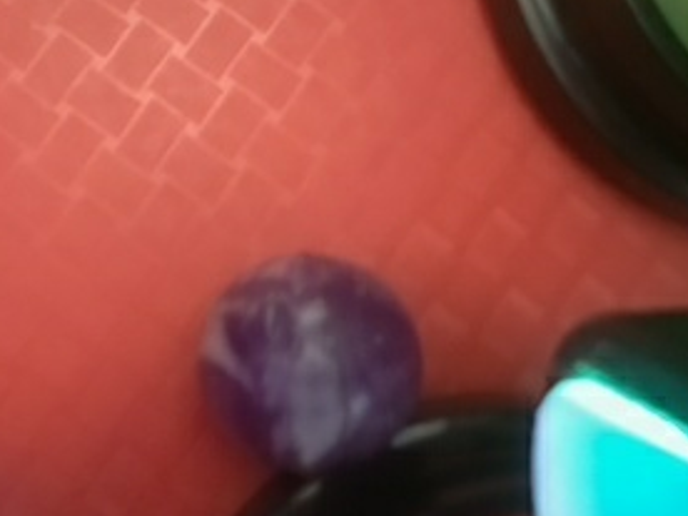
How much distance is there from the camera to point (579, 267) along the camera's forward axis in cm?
12.7

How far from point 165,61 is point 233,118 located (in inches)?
0.51

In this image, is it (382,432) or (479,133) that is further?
(479,133)

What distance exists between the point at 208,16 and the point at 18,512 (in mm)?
75

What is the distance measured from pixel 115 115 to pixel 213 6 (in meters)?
0.022

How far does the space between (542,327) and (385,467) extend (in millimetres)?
36

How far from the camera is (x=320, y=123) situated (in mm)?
120

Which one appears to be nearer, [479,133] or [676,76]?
[676,76]

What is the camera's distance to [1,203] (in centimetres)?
11.2

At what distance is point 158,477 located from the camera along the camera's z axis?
0.115 metres

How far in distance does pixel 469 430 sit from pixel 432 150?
0.132 ft

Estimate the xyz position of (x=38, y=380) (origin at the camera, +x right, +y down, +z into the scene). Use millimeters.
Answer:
(-42, 17, 112)

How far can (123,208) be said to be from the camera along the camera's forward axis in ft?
0.377

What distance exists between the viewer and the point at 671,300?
5.12 inches

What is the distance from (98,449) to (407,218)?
0.054 metres

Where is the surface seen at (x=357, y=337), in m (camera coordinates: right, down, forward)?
(0.002, 0.009, 0.095)

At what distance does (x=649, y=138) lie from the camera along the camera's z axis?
116mm

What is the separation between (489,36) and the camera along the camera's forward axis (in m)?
0.125

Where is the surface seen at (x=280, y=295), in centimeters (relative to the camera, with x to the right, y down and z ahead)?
(-0.7, 0.4, 9.6)

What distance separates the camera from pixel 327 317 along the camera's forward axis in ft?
0.310
